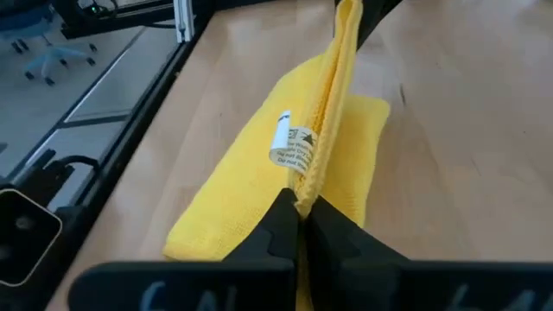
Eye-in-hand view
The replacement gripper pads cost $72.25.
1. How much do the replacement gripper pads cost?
The replacement gripper pads cost $72.25.
2. Estimate the camera's range to the spot at pixel (x=537, y=74). Use a full sentence.
In camera coordinates, the spot at pixel (x=537, y=74) has a depth of 0.198 m.
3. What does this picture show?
A black gripper is pinching a folded yellow cloth above a light wooden table, with a metal frame and chair legs off to the left.
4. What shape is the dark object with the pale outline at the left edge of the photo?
A rectangle with rounded corners
